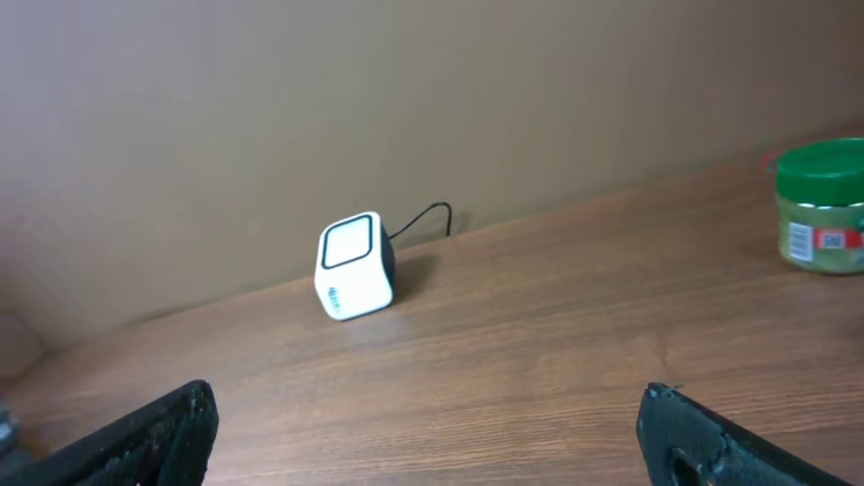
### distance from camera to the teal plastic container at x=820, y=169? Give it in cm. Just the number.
30.6

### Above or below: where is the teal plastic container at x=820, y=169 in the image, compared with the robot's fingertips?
above

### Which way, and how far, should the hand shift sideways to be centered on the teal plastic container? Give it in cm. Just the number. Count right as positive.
27.6

